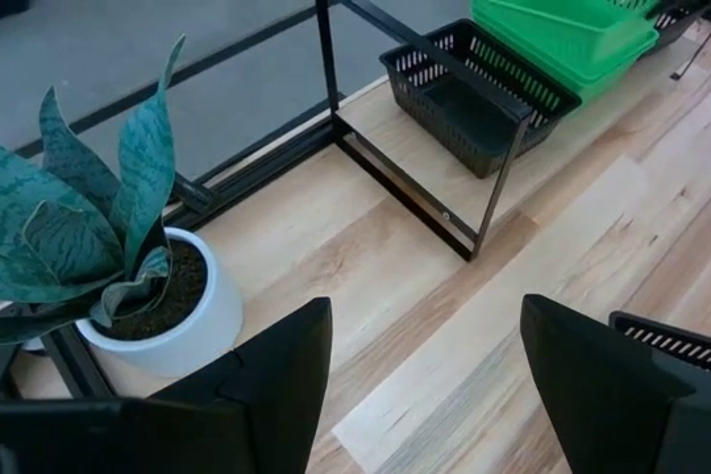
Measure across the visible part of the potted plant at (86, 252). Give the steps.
Actual size ~ 16.4 cm
Opposite edges: (50, 89), (108, 350)
Size in the image = sqrt((108 - 50)**2 + (350 - 89)**2) = 267 px
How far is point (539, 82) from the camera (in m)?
0.40
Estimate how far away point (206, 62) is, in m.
1.84
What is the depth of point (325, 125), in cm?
46.1
